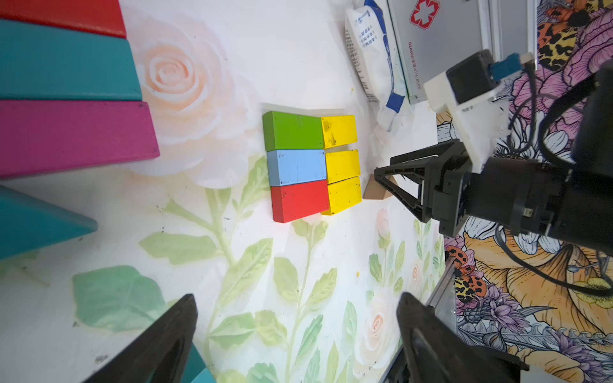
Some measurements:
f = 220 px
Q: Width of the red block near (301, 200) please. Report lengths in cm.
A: About 2.9 centimetres, judging by the image.
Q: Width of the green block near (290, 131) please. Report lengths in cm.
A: About 2.9 centimetres, judging by the image.
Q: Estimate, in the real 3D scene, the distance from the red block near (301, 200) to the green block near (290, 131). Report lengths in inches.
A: About 2.3 inches apart.
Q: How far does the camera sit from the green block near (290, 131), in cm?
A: About 18.9 centimetres from the camera.
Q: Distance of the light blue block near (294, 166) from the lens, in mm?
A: Close to 192 millimetres.
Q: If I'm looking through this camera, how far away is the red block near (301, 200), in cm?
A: Maybe 19.6 centimetres.
